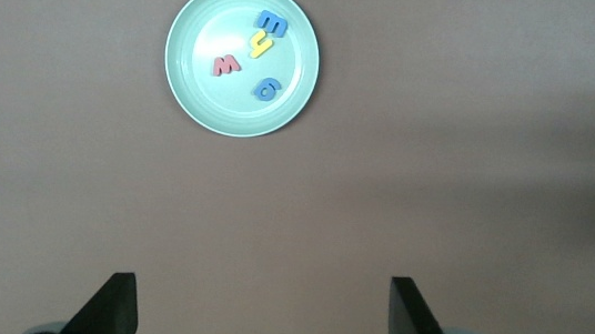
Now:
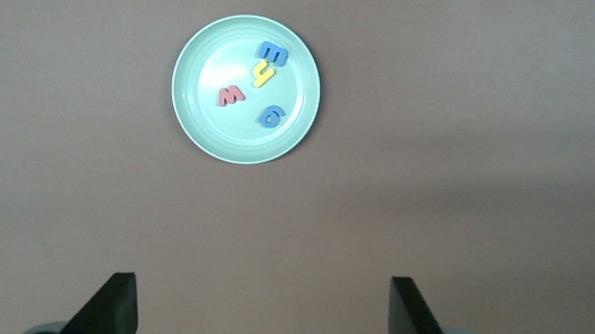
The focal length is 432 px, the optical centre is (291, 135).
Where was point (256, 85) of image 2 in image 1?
[253, 56]
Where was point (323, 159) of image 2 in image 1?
[318, 136]
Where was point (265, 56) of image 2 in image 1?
[264, 25]
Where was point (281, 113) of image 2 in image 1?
[277, 86]
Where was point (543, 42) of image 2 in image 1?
[554, 27]
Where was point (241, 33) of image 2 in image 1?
[240, 1]
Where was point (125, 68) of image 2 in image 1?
[118, 31]
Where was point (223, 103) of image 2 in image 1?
[218, 73]
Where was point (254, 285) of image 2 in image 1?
[241, 260]
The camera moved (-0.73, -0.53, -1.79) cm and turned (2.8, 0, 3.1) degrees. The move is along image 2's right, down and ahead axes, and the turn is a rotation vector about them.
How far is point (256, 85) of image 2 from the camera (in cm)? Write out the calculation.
Match in image 1: (253, 56)
Lens distortion: small
Without the rotation = (253, 56) rotated by (-2.8, 0, -3.1) degrees = (250, 80)
Parallax in x = 250 − 256 = -6 px, too small to triangulate
Estimated depth ≈ 59.4 cm
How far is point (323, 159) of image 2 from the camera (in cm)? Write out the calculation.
Match in image 1: (318, 136)
Lens distortion: small
Without the rotation = (318, 136) rotated by (-2.8, 0, -3.1) degrees = (319, 156)
Parallax in x = 319 − 323 = -4 px, too small to triangulate
Estimated depth ≈ 61.2 cm
